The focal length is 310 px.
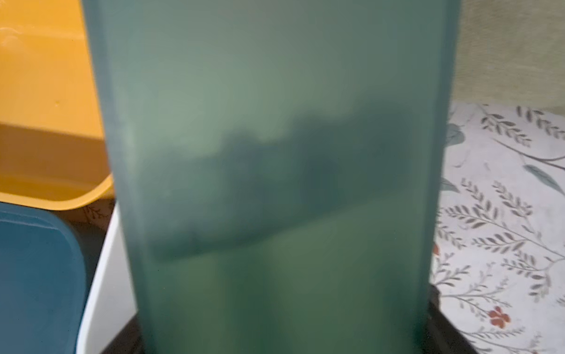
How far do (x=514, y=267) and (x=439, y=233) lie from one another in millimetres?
61

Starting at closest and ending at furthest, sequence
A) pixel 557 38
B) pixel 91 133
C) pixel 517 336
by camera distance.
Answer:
1. pixel 557 38
2. pixel 517 336
3. pixel 91 133

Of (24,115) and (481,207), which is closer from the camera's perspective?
(481,207)

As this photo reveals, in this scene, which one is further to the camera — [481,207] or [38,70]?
[38,70]

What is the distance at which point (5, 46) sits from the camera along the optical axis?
31.5 centimetres

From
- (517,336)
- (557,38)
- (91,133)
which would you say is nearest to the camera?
(557,38)

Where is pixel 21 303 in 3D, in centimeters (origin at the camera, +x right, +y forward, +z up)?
(-22.1, 28.6, -9.7)

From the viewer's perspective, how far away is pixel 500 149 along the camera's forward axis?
26.5 centimetres

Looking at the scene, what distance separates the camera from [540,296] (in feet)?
0.828

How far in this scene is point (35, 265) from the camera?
0.288 metres

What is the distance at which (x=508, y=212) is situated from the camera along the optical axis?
0.853ft

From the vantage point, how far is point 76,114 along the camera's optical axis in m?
0.300

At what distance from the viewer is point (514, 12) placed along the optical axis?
0.165 m

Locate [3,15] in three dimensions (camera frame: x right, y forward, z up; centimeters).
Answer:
(-27.5, 29.8, 14.9)

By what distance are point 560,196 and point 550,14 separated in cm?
16.2

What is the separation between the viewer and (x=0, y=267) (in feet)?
0.954

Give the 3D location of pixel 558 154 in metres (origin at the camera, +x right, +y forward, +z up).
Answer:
(0.234, 0.260, 0.019)

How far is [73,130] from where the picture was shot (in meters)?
0.298

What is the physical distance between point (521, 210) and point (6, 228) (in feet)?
1.460

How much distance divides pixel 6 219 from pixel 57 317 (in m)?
0.095

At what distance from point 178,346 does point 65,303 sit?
0.267 metres

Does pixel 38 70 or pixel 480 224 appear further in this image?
pixel 38 70

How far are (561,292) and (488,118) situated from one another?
137mm
